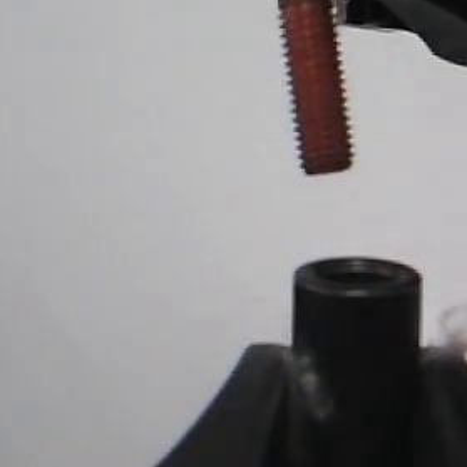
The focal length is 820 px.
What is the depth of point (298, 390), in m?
0.104
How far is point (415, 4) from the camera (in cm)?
16.1
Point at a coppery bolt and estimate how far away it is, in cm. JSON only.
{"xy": [318, 87], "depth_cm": 12.6}
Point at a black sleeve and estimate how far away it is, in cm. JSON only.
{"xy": [359, 315], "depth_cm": 10.1}
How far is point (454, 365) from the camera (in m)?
0.110
